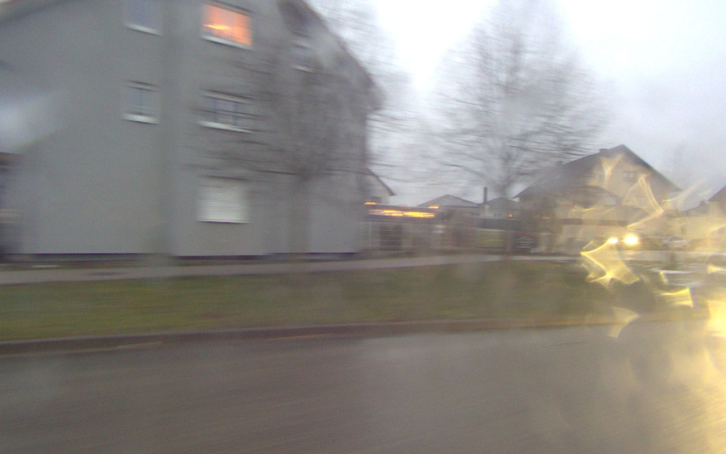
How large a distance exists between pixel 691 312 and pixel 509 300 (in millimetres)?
3530

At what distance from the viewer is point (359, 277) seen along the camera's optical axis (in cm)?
1090

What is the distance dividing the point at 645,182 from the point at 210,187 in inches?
2083

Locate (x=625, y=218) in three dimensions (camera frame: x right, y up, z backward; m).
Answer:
(30.47, 0.96, -51.73)

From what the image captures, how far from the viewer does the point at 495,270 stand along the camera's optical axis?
520 inches

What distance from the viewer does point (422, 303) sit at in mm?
8452

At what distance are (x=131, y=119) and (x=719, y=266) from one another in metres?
20.7

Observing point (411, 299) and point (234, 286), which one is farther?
point (234, 286)

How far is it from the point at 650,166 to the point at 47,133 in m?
57.1

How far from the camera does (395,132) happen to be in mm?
9356

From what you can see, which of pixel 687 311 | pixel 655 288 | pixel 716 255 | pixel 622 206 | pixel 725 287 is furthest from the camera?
pixel 622 206

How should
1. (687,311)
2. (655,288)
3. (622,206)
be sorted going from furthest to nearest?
(622,206)
(655,288)
(687,311)

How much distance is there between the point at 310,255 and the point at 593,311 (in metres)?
11.0

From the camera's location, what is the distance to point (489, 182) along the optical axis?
1204 centimetres

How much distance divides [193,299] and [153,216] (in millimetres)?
7152

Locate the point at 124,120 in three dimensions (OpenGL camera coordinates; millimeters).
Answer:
(-7383, 3168, -13759)

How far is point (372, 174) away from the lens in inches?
405

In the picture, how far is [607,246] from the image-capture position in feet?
129

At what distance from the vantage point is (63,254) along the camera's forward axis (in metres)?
12.9

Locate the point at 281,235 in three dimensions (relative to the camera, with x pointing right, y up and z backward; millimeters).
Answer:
(-3058, -301, -16632)

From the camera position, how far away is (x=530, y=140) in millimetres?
12345

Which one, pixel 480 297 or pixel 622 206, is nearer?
pixel 480 297

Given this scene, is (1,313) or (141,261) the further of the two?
(141,261)
